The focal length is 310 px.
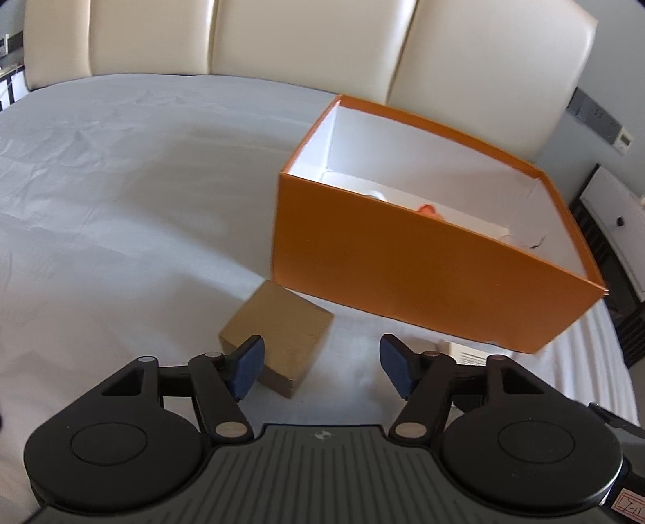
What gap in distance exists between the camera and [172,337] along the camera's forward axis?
0.21m

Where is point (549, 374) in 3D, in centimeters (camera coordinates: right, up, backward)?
(24.4, -11.9, -24.3)

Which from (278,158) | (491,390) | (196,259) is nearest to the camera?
(491,390)

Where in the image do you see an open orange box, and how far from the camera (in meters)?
(423, 257), 0.208 meters

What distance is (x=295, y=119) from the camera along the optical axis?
1.717 ft

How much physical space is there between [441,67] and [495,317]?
1.992ft

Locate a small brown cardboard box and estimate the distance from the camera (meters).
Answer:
[278, 337], 0.191 meters

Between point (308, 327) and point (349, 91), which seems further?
point (349, 91)

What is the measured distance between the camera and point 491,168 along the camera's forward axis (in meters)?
0.34

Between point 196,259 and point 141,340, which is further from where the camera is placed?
point 196,259

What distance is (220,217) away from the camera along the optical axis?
31.2 centimetres

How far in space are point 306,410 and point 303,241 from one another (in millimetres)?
123

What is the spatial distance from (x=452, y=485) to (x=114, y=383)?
0.300ft

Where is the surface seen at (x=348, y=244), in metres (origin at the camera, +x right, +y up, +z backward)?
(0.019, 0.013, -0.217)

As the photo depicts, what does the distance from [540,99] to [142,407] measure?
880 millimetres

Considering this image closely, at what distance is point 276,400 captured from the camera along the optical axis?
200 millimetres

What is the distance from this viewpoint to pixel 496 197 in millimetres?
369

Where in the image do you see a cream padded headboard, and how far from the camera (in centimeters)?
(280, 40), 57.6 centimeters

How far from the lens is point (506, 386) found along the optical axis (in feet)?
0.26

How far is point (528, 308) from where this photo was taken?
0.702ft

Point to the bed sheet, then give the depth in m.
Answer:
(96, 208), 0.286 m
